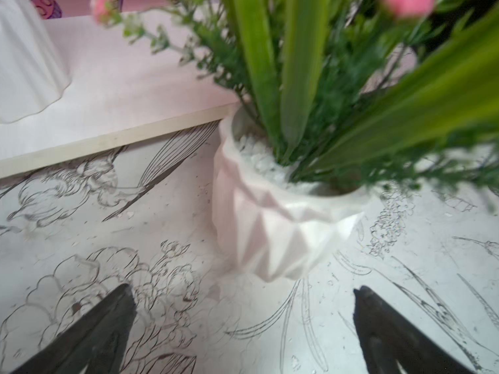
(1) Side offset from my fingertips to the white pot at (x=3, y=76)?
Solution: 160 mm left
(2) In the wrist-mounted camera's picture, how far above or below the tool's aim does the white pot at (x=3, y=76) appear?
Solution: 74 mm up
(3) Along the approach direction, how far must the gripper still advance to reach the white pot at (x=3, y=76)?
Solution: 96 mm
